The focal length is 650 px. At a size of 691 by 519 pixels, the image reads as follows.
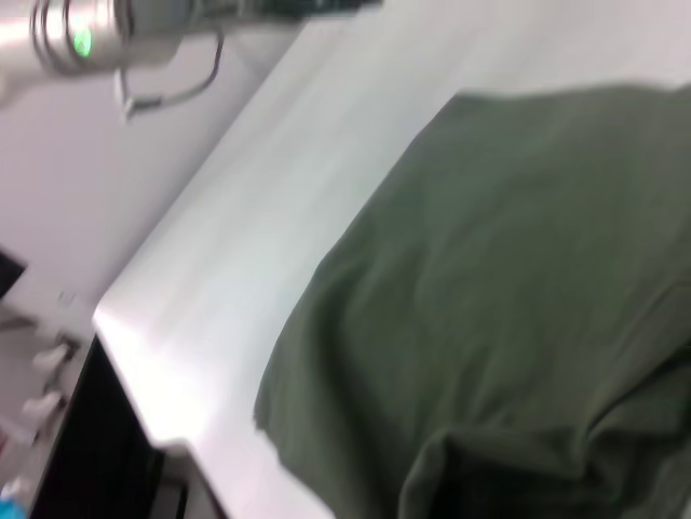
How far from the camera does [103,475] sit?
723 mm

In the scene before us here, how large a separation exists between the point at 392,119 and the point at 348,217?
104 mm

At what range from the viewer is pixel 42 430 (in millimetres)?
3017

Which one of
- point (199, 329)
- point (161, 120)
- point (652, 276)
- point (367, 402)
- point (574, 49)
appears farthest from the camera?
point (161, 120)

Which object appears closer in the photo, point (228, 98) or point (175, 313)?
point (175, 313)

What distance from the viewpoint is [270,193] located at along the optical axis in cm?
65.0

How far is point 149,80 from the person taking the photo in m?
0.873

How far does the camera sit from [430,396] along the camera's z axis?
0.315 metres

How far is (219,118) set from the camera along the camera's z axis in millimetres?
928

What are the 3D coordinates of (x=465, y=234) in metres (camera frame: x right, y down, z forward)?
(0.059, -0.014, 0.335)

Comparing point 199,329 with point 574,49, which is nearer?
point 574,49

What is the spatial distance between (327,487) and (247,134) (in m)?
0.583

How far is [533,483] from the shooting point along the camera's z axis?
0.841ft

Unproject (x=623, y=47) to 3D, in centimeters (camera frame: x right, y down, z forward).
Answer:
(15.9, -12.6, 38.7)

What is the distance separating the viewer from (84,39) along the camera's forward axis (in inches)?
14.77

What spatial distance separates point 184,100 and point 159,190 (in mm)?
129

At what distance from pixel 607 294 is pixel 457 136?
13.4 cm

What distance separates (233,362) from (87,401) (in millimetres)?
333

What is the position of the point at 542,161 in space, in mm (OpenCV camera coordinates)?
(93, -49, 318)

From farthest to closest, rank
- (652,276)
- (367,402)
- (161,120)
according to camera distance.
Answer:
(161,120) > (367,402) > (652,276)

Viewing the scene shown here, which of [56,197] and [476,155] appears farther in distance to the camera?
[56,197]

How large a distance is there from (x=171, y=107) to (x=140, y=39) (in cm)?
54.2

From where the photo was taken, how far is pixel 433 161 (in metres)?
0.376
